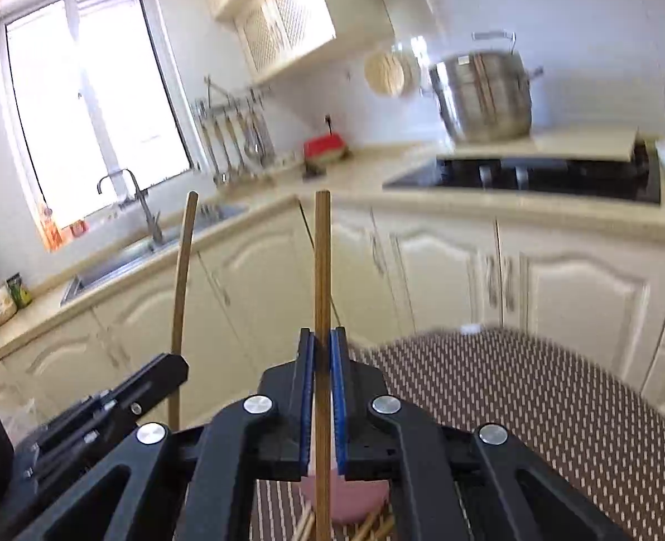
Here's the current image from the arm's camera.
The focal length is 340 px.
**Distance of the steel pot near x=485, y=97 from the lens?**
I'd say 760 mm.

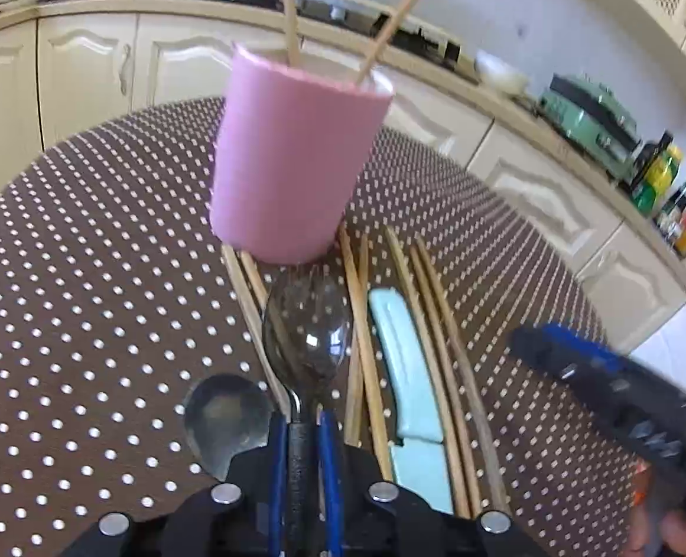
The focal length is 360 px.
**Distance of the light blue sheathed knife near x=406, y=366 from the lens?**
I'd say 184 mm.

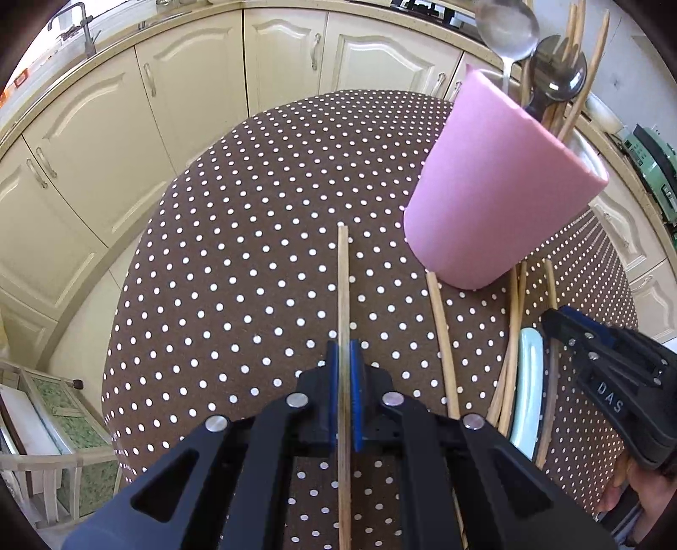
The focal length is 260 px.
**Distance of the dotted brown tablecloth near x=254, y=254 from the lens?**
I'd say 150 mm.

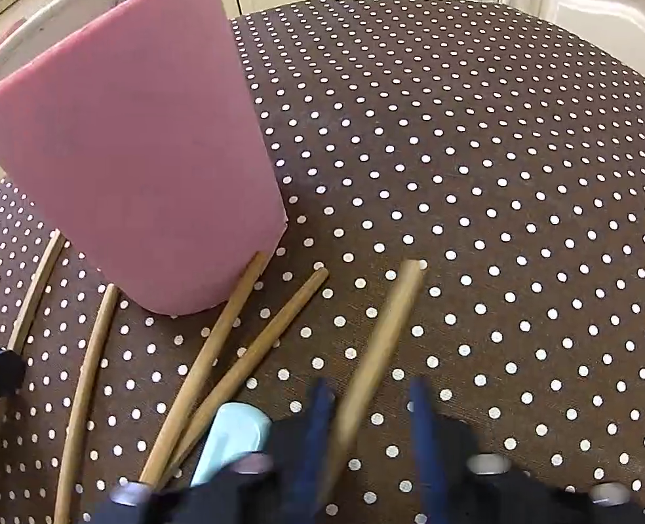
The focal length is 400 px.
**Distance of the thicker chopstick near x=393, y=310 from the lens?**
I'd say 154 mm.

